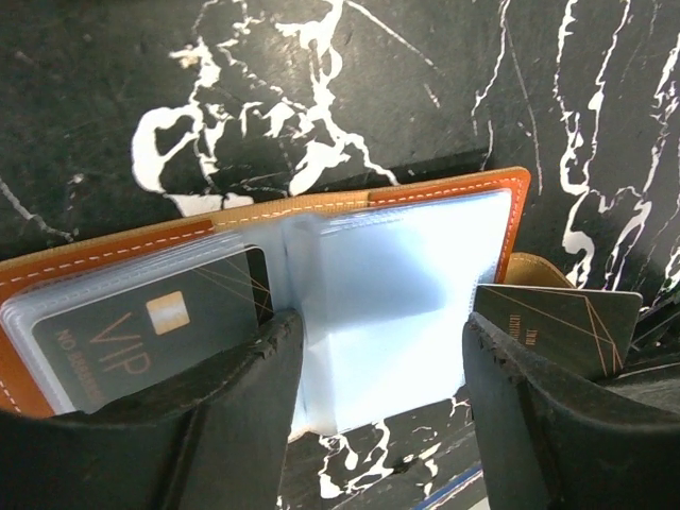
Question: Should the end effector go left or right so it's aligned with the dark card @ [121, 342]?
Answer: Left.

